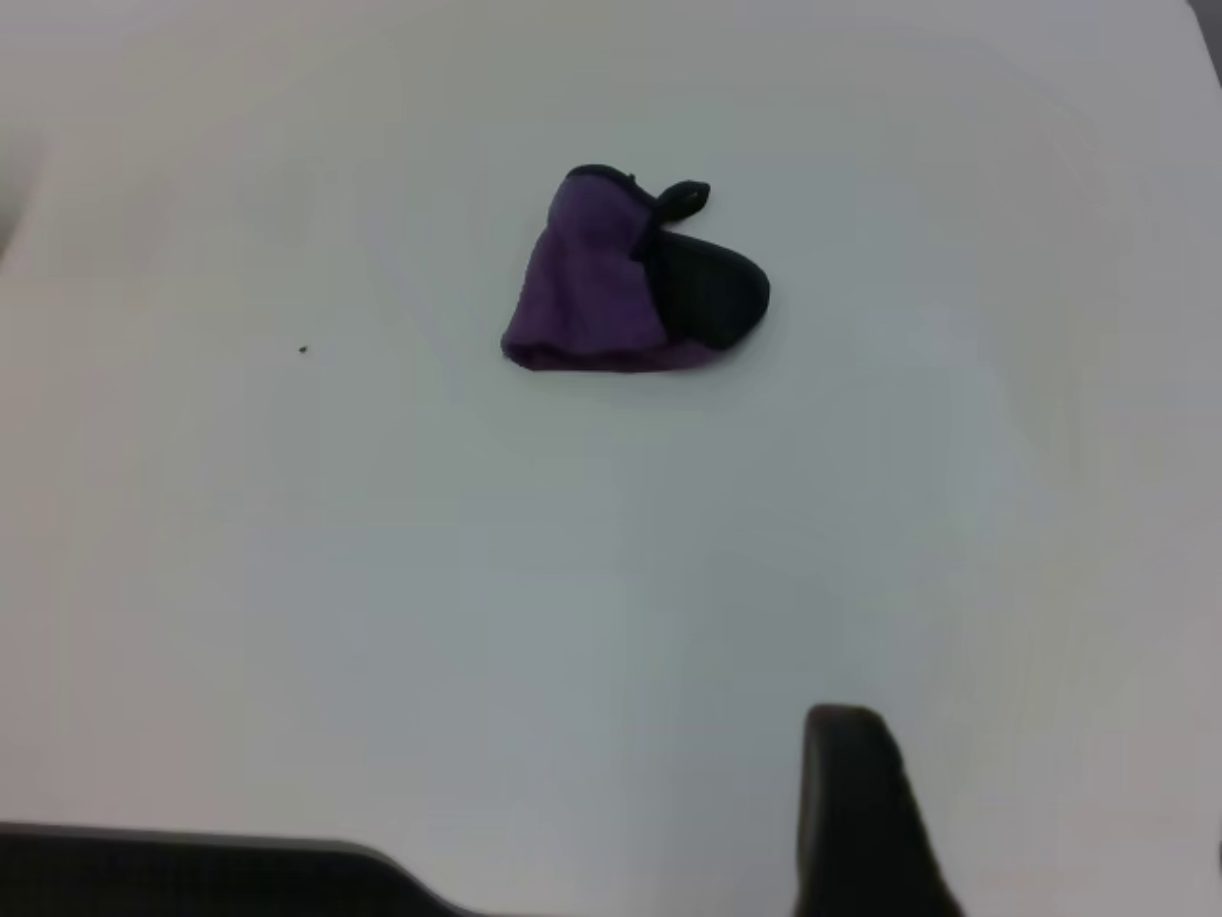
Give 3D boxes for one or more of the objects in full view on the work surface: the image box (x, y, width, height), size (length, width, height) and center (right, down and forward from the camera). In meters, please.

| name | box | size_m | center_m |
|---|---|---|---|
| purple and black cloth | [502, 166, 267, 207] | [0.136, 0.120, 0.027] | [0.008, -0.099, 0.609] |

